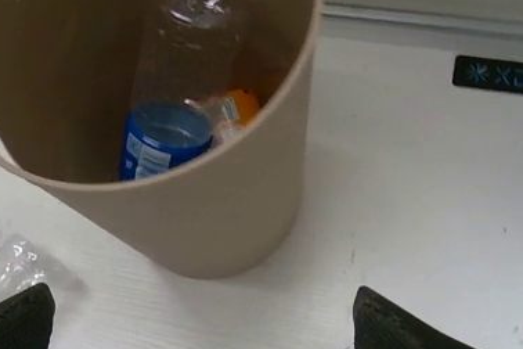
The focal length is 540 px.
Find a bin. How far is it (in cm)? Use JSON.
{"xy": [40, 28], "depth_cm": 33.2}
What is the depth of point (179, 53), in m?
0.346
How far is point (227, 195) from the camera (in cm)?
27.6
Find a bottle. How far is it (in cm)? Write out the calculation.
Position in the image: (194, 28)
Opposite edges: (135, 78), (220, 93)
Apparent span = sqrt((220 - 135)^2 + (93 - 78)^2) = 86 px
True span ≈ 5.9 cm
Distance = focal length * true span / apparent span = 540 * 5.9 / 86 = 37.0 cm
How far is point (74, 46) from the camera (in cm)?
35.9
